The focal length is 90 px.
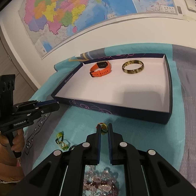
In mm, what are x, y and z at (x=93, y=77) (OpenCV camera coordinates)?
(-13, -64, 279)

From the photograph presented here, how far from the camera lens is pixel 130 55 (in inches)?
9.29

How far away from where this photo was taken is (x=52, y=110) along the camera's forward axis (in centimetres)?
17.8

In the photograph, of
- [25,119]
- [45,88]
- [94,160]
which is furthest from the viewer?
[45,88]

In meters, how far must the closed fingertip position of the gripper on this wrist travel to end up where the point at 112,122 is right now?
0.029

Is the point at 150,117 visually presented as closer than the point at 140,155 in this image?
No

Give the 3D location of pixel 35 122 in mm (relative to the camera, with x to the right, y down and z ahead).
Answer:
(-217, 78, 258)

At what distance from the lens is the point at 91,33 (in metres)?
0.319

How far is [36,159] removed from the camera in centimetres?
15.3

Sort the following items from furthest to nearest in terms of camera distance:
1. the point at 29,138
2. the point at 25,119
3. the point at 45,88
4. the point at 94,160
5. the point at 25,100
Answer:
the point at 25,100 → the point at 45,88 → the point at 29,138 → the point at 25,119 → the point at 94,160

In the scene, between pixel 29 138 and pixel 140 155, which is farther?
pixel 29 138

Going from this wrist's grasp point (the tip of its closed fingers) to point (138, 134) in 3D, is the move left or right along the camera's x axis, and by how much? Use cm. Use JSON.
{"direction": "right", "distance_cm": 5.0}

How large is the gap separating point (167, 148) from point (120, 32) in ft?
1.160

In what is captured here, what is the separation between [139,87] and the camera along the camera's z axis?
0.176 m

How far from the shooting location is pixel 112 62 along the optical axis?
0.927ft

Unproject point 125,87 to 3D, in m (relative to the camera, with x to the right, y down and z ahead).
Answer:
(0.059, -0.022, 0.193)

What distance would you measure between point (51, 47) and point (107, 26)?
421 mm

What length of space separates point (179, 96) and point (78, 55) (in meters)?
0.454

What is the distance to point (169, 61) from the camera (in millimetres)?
187

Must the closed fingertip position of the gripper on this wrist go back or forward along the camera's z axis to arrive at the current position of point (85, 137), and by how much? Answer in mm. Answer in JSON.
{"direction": "forward", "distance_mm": 25}

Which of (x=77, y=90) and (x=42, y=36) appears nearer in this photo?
(x=77, y=90)

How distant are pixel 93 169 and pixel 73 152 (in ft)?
0.251

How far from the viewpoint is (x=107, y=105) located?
0.467ft

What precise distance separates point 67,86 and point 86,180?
10.62 inches

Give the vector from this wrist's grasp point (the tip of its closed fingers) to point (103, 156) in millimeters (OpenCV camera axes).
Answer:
(-2, 41, -11)

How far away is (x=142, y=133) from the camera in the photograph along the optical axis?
0.116 m

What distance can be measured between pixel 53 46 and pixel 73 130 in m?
0.556
